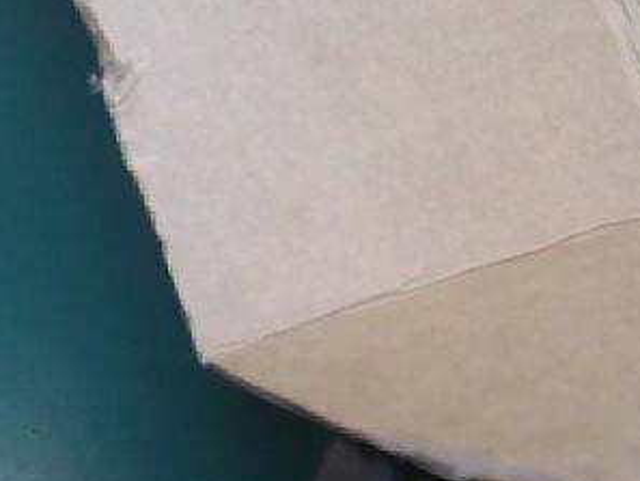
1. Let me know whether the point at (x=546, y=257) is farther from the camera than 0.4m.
no
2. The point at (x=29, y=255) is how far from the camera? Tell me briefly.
Somewhere near 0.204m.
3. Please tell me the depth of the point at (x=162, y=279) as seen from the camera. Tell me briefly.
About 0.202m from the camera.
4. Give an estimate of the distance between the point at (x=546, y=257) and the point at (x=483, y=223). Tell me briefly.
Somewhere around 0.014m.
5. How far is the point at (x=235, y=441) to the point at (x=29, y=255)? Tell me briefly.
Just about 0.052m.
